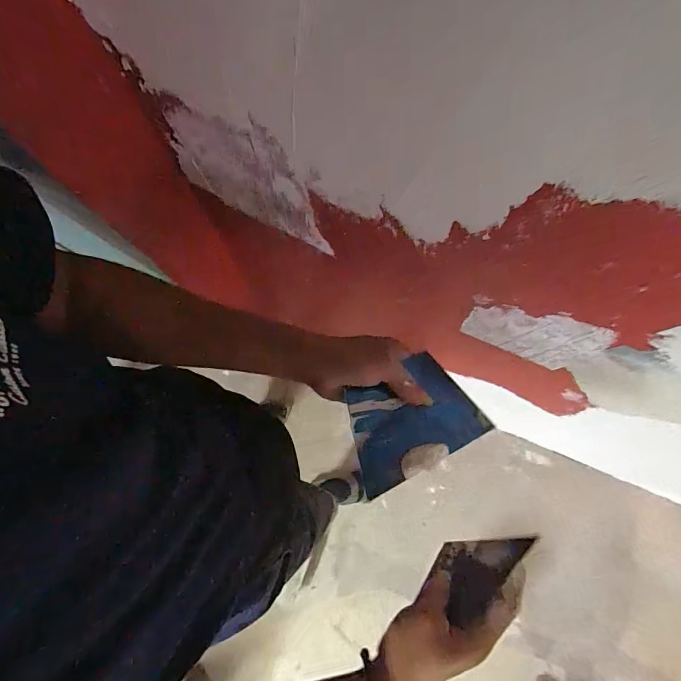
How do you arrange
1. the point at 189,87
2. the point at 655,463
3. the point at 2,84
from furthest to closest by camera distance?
the point at 655,463
the point at 189,87
the point at 2,84

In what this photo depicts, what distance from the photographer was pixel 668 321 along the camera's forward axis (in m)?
0.331

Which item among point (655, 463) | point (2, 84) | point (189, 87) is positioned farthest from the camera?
point (655, 463)

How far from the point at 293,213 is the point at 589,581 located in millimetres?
1456

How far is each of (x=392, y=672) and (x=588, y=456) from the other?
1211mm

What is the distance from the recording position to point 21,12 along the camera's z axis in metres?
0.246

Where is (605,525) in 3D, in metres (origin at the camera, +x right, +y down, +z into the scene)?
(0.833, 0.583, 1.244)

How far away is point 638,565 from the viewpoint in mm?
1237

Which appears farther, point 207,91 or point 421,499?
point 421,499

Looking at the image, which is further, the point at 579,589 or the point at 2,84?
the point at 579,589

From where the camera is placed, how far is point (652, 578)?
123.4 centimetres

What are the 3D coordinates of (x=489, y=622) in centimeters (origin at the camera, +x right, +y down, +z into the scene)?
(12.0, 22.7, 31.8)

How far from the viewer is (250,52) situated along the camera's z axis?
33.8 centimetres

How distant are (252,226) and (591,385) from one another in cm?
50.9

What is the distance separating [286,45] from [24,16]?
0.584ft

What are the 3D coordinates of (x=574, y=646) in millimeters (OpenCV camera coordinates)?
(701, 915, 1184)

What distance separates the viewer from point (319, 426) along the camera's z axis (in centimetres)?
131.8

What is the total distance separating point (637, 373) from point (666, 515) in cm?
118.1

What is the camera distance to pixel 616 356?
1.455ft

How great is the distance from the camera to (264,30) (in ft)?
1.009

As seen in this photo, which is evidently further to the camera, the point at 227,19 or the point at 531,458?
the point at 531,458

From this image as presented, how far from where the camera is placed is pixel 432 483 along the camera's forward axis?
1.273 m

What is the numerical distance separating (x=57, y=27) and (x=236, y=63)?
14.0 centimetres
